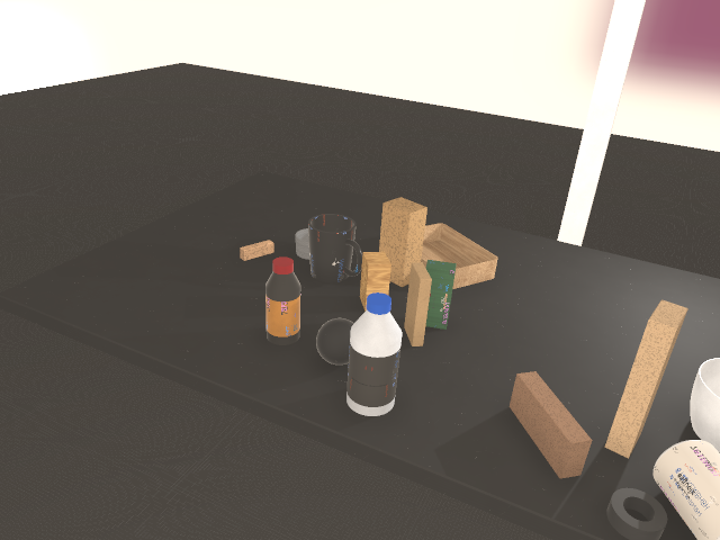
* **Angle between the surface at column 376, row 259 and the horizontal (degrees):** 1°
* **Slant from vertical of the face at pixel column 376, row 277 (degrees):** 0°
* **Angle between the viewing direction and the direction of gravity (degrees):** 62°
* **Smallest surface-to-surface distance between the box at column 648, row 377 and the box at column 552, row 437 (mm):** 57 mm
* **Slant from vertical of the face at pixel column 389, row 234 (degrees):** 0°
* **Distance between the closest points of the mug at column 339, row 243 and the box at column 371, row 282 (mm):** 18 mm
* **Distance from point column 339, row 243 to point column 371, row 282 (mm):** 106 mm
